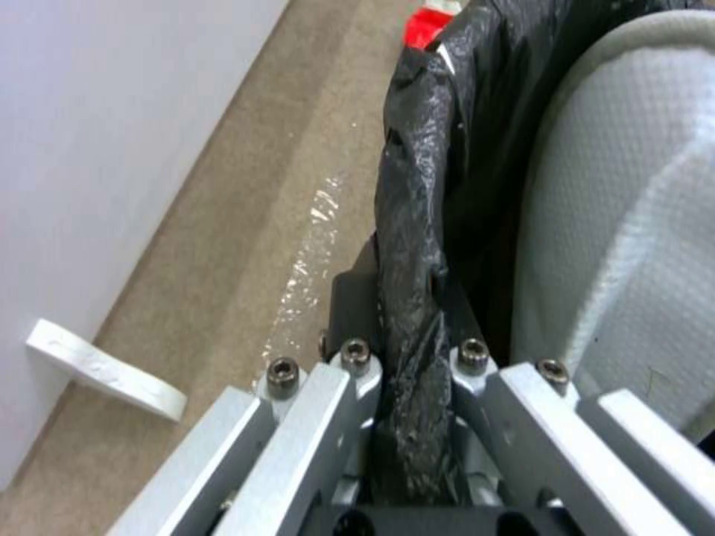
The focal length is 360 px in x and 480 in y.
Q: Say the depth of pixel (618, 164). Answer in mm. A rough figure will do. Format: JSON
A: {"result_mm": 128}
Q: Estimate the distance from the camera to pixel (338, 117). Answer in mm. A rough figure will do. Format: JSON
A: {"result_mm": 686}
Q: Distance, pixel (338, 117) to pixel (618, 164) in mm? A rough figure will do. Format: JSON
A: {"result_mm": 602}
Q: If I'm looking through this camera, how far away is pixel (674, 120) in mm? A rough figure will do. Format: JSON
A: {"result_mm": 115}
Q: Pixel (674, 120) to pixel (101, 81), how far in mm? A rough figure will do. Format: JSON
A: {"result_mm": 495}
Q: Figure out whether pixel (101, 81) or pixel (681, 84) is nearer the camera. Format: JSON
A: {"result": "pixel (681, 84)"}
